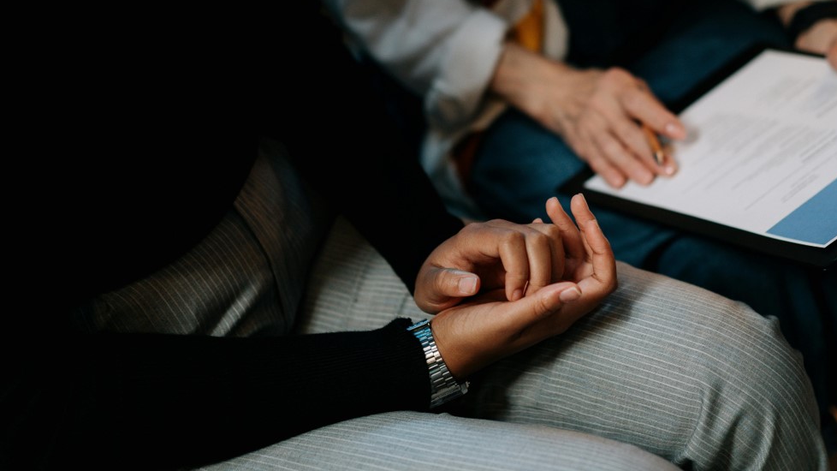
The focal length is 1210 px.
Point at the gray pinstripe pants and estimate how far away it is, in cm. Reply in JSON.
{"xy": [520, 401], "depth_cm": 76.4}
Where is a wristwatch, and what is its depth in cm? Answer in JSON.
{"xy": [437, 368], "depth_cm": 74.2}
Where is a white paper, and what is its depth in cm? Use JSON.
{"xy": [812, 142], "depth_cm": 82.8}
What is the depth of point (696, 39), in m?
1.035
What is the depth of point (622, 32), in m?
1.044
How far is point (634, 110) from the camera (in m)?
0.907
